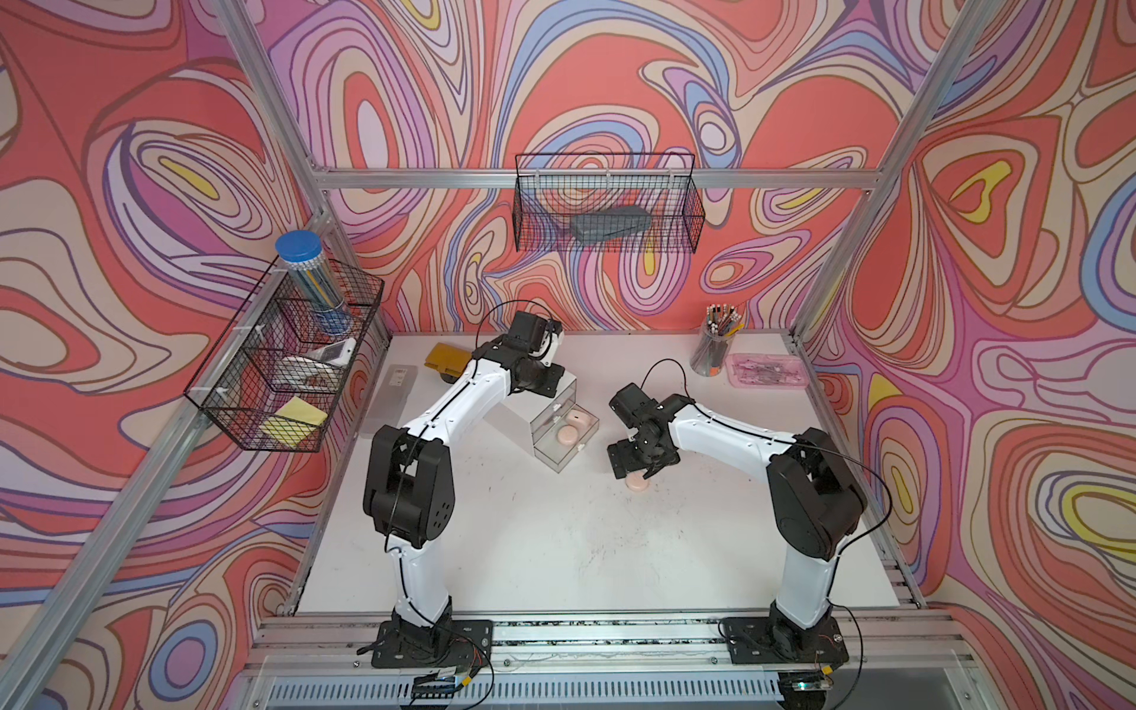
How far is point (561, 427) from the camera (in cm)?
100.9
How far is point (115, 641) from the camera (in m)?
0.527
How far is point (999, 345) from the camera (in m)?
0.680
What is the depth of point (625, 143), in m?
0.888
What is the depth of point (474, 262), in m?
1.097
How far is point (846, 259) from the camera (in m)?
1.054
